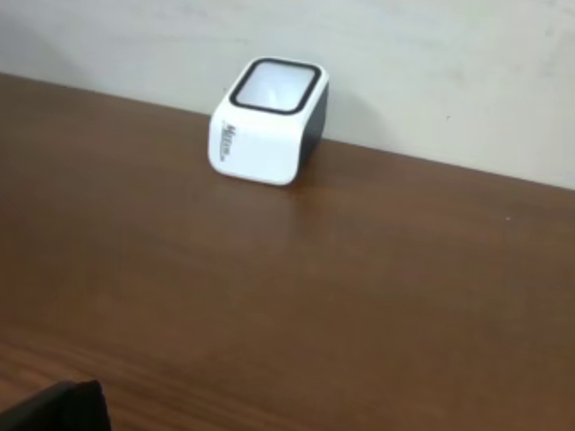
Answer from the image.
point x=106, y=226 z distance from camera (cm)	48
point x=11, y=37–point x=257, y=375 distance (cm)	64
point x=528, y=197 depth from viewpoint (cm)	55
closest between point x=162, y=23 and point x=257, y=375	point x=257, y=375
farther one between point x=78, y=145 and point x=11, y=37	point x=11, y=37
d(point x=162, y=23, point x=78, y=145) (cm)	18
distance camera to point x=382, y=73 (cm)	60
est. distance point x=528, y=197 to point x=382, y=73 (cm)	20
